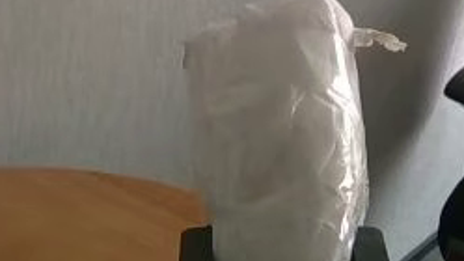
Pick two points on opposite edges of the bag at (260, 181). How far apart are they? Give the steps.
Real size ≈ 4.1 cm
Opposite edges: (196, 181), (368, 181)
Size in pixels = 368 - 196 = 172 px
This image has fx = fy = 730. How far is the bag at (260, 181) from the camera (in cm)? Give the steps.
Depth = focal length · real size / size in pixels = 730 · 4.1 / 172 = 17.4 cm
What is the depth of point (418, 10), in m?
1.175
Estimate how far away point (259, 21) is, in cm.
18.4
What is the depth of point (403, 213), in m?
1.531
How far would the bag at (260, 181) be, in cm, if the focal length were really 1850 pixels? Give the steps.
Depth = focal length · real size / size in pixels = 1850 · 4.1 / 172 = 44.1 cm
